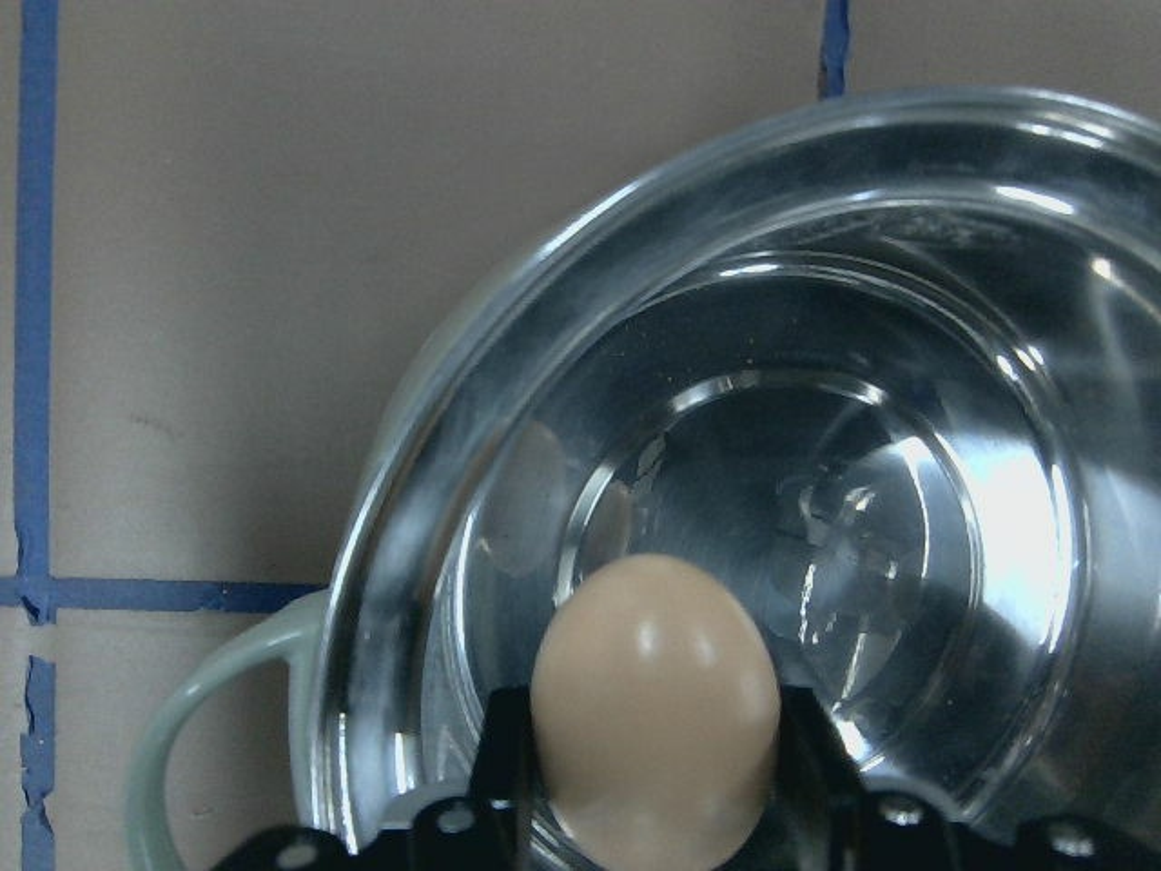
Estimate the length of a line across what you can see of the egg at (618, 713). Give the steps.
True size: about 4.0 cm
Edges: (532, 713), (779, 713)
Size in the image = 779 - 532 = 247 px
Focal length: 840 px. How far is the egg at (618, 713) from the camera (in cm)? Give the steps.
Distance from the camera = focal length * true size / size in the image = 840 * 4.0 / 247 = 13.6 cm
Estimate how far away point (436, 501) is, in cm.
14.6
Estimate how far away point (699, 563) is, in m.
0.252
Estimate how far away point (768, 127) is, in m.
0.145
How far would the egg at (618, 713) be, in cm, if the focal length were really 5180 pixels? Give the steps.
Distance from the camera = focal length * true size / size in the image = 5180 * 4.0 / 247 = 83.9 cm
